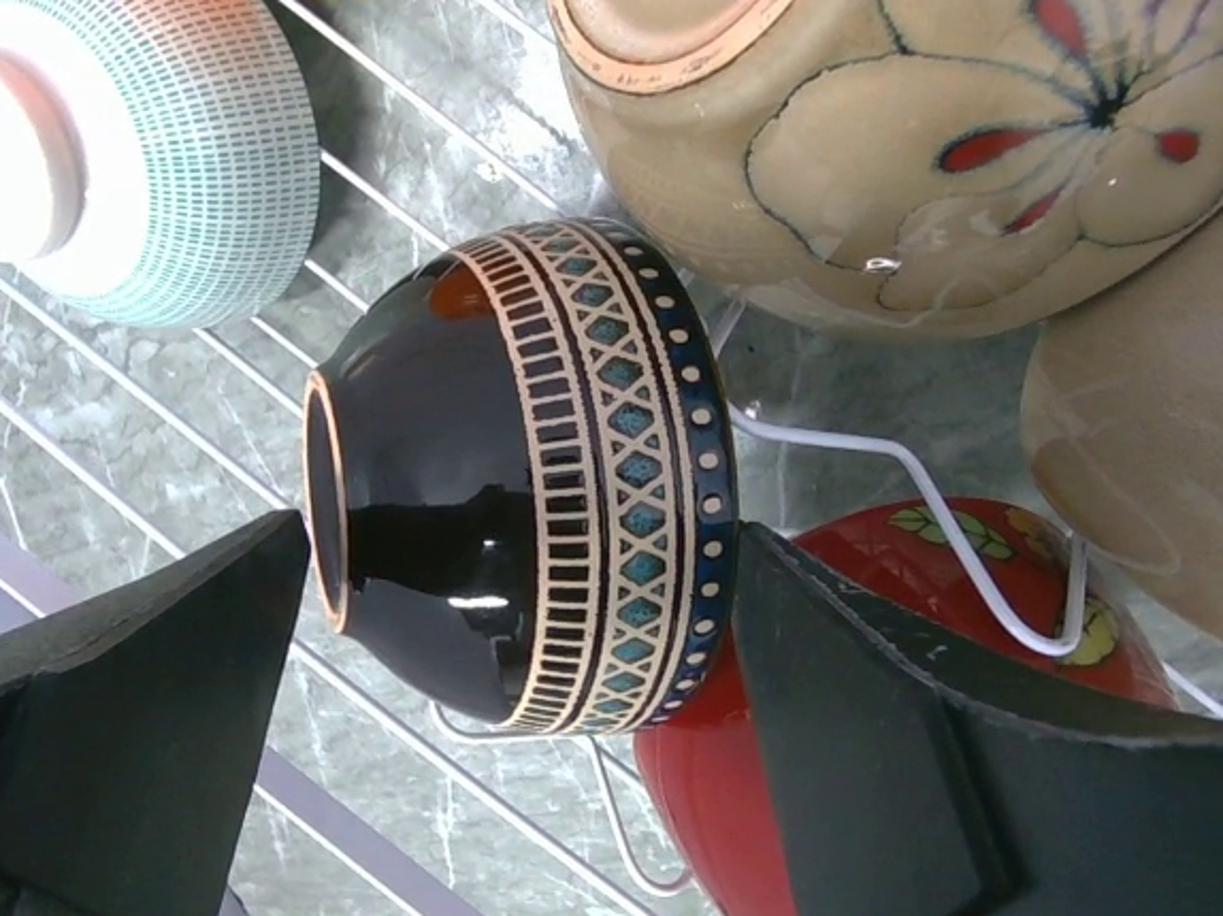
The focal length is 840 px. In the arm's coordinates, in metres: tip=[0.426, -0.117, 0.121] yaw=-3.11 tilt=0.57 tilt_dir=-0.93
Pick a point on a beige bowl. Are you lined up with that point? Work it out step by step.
Beige bowl: pixel (906, 126)
Going straight down, the gripper lands at: (513, 534)
Gap right in the image ≈ 0.054 m
Gap up in the image ≈ 0.071 m
Image right, in the arm's axes = (cos(yaw), sin(yaw)) = (cos(-3.11), sin(-3.11)) = (-1.000, -0.032)
Image up, in the arm's axes = (-sin(yaw), cos(yaw)) = (0.032, -1.000)
Move = gap right * image right + gap up * image up = 0.054 * (-1.000, -0.032) + 0.071 * (0.032, -1.000) = (-0.052, -0.073) m
Target = tip + move = (0.426, -0.117) + (-0.052, -0.073) = (0.374, -0.190) m
Length of the move = sqrt((-0.052)^2 + (-0.073)^2) = 0.090 m
Lined up (within 0.02 m)? 0.090 >= 0.02, so no
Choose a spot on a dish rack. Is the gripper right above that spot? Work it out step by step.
Dish rack: pixel (457, 94)
Going straight down, the gripper lands at: (513, 534)
Gap right in the image ≈ -0.060 m
Gap up in the image ≈ 0.069 m
Image right, in the arm's axes = (cos(yaw), sin(yaw)) = (cos(-3.11), sin(-3.11)) = (-1.000, -0.032)
Image up, in the arm's axes = (-sin(yaw), cos(yaw)) = (0.032, -1.000)
Move = gap right * image right + gap up * image up = -0.060 * (-1.000, -0.032) + 0.069 * (0.032, -1.000) = (0.062, -0.067) m
Target = tip + move = (0.426, -0.117) + (0.062, -0.067) = (0.488, -0.184) m
Length of the move = sqrt(0.062^2 + (-0.067)^2) = 0.091 m
Lined up (within 0.02 m)? 0.091 >= 0.02, so no
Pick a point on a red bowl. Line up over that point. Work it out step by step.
Red bowl: pixel (699, 761)
Going straight down, the gripper lands at: (513, 534)
Gap right in the image ≈ 0.036 m
Gap up in the image ≈ -0.049 m
Image right, in the arm's axes = (cos(yaw), sin(yaw)) = (cos(-3.11), sin(-3.11)) = (-1.000, -0.032)
Image up, in the arm's axes = (-sin(yaw), cos(yaw)) = (0.032, -1.000)
Move = gap right * image right + gap up * image up = 0.036 * (-1.000, -0.032) + (-0.049) * (0.032, -1.000) = (-0.038, 0.048) m
Target = tip + move = (0.426, -0.117) + (-0.038, 0.048) = (0.388, -0.069) m
Length of the move = sqrt((-0.038)^2 + 0.048^2) = 0.061 m
Lined up already (within 0.02 m)? 0.061 >= 0.02, so no
